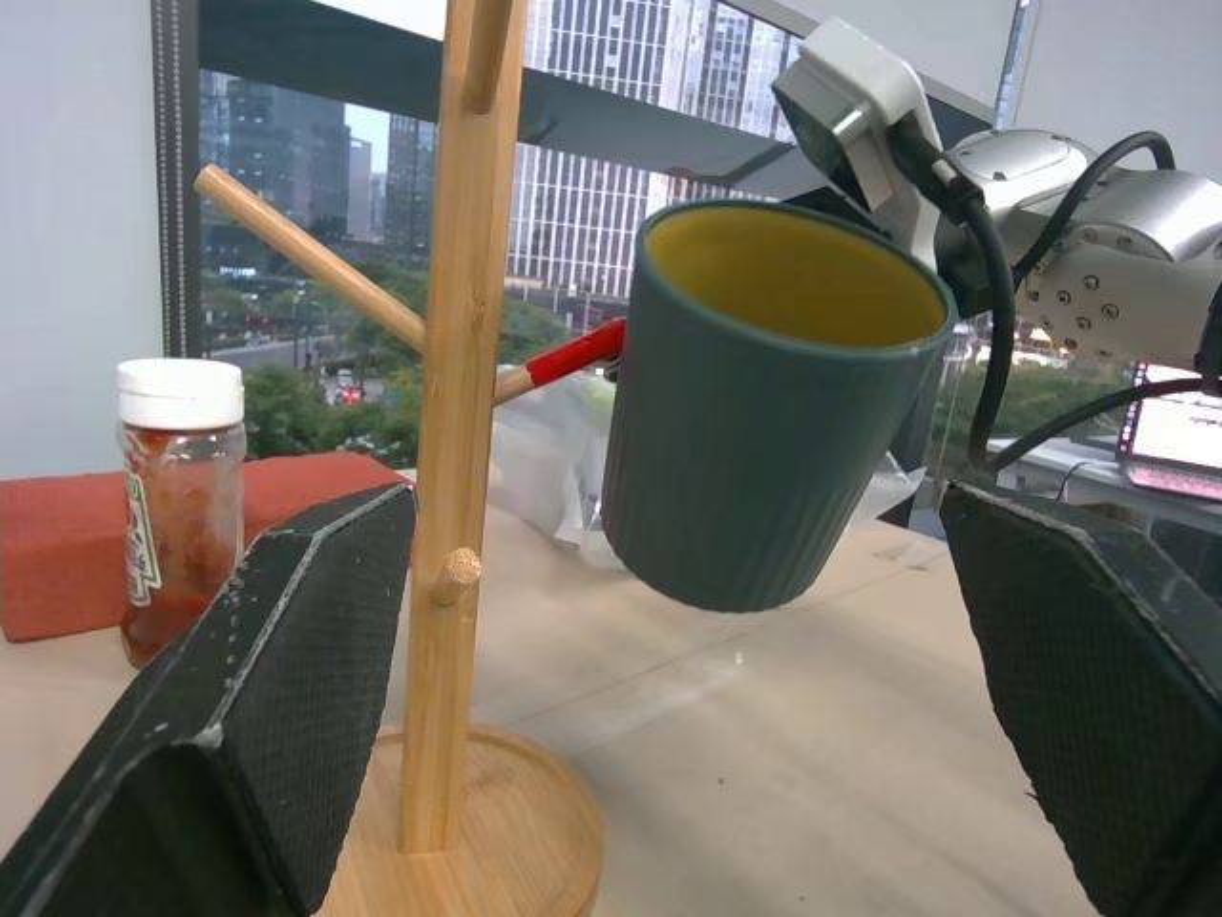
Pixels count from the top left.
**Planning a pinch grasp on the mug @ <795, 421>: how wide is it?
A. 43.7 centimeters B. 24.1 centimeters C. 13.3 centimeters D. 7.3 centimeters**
D. 7.3 centimeters

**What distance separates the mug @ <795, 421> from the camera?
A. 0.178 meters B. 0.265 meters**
A. 0.178 meters

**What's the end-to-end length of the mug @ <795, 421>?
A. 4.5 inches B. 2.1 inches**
A. 4.5 inches

